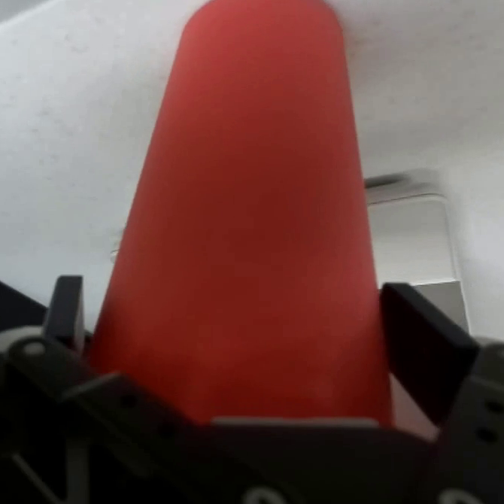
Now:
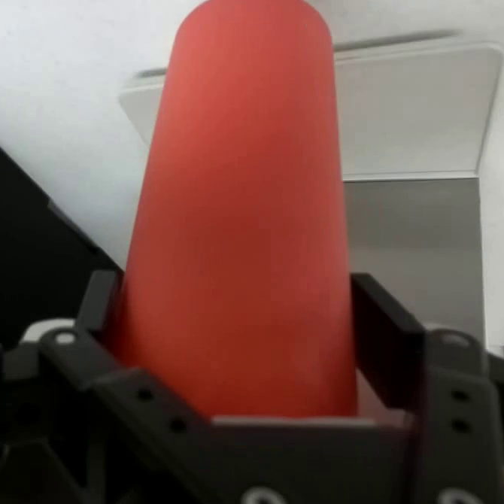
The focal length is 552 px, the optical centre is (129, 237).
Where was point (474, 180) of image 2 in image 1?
[455, 283]
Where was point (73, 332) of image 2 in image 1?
on the gripper
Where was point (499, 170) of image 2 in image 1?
[480, 260]
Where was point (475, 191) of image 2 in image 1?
[458, 290]
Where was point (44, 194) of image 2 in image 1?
hidden
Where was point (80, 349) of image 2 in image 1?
on the gripper
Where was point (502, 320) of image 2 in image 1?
out of view
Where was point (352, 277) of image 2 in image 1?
on the gripper
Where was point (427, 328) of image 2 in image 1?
on the gripper
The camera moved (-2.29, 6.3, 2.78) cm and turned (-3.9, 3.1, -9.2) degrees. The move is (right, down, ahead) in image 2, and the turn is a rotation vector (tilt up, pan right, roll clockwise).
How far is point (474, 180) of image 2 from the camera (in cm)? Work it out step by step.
Same point in image 1: (455, 283)
Lens distortion: small
Corrected for the turn = (455, 283) rotated by (3.9, -3.1, 9.2) degrees = (406, 292)
Parallax in y = 292 - 180 = 112 px
Pixels from centre = 292 - 237 = 55 px
Depth = (focal length * move down - pixels from centre * move ahead) / parallax = (552 * 6.3 - 55 * 2.78) / 112 = (3477.6 - 152.9) / 112 = 3324.7 / 112 = 29.7 cm
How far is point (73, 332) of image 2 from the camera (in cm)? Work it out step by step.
Same point in image 1: it moves with the camera, so can't triangulate
Depth by eye ~ 12.1 cm
